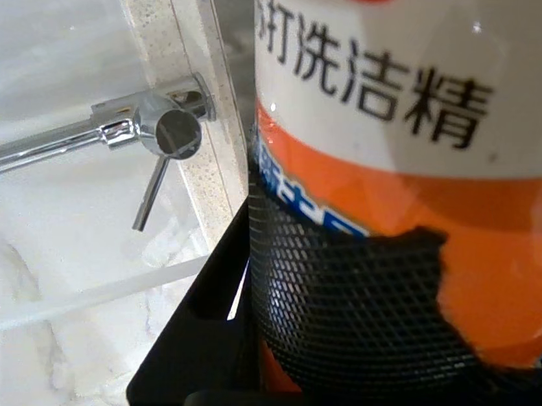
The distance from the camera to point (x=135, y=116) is 400 mm.
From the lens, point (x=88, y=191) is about 516 mm away.
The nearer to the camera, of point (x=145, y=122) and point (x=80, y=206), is point (x=145, y=122).
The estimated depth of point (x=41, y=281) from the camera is 570 mm.
